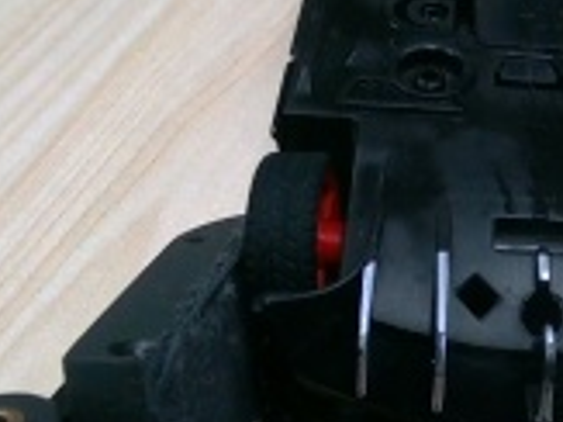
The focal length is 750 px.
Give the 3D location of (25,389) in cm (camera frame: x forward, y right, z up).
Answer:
(13.6, -4.1, -3.0)

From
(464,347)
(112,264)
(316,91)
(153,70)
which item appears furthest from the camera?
(153,70)

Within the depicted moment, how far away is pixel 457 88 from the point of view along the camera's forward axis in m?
0.084

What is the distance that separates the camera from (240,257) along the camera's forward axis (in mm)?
82

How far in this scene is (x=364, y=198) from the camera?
0.253 feet

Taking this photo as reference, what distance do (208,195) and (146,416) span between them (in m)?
0.084

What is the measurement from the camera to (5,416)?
0.220 feet

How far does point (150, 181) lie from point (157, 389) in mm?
91

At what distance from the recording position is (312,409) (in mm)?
81

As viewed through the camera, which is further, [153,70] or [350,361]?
[153,70]

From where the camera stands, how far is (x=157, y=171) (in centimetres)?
15.5

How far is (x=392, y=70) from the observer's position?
0.287 feet

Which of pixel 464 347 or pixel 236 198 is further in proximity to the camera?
pixel 236 198

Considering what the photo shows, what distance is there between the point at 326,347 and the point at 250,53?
0.104 metres

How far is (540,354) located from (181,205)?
0.308 ft

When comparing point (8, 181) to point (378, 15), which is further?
point (8, 181)

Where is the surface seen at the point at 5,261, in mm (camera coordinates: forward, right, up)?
(153, -50, -9)

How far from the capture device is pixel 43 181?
0.161m

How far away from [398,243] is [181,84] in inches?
4.06

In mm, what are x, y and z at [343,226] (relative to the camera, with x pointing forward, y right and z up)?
(82, 7, -2)

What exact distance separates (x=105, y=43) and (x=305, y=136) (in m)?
0.106

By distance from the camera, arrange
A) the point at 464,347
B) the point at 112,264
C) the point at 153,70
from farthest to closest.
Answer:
the point at 153,70 > the point at 112,264 > the point at 464,347

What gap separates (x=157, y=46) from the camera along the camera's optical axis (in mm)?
175
